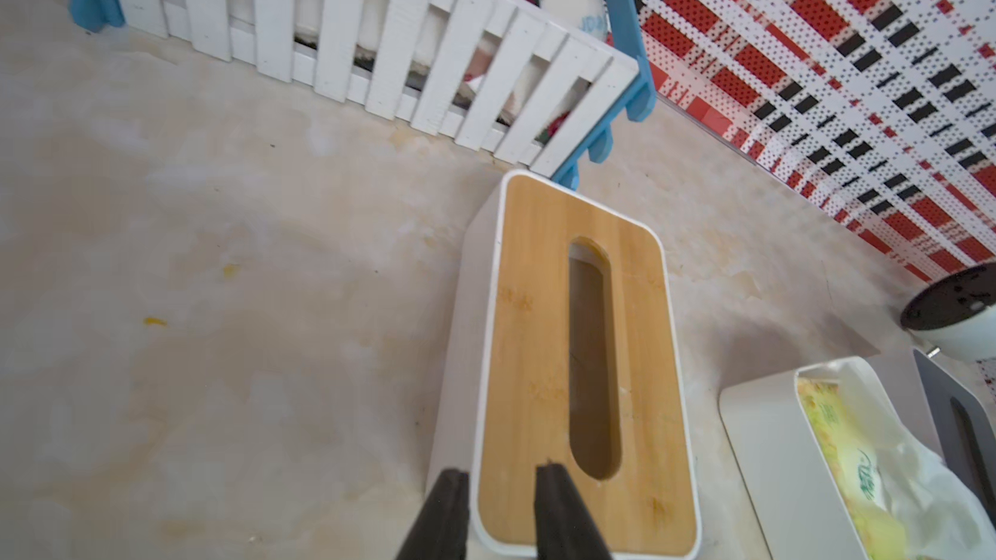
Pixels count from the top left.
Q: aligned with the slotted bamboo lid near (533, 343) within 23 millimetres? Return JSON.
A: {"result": false}
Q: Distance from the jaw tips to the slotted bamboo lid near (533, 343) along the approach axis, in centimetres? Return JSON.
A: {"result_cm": 9.1}
